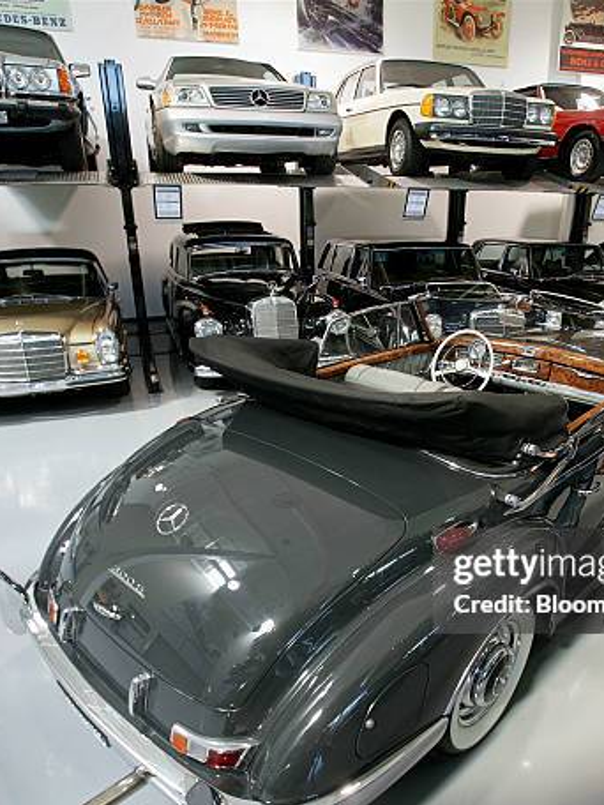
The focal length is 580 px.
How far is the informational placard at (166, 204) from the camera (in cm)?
639.1
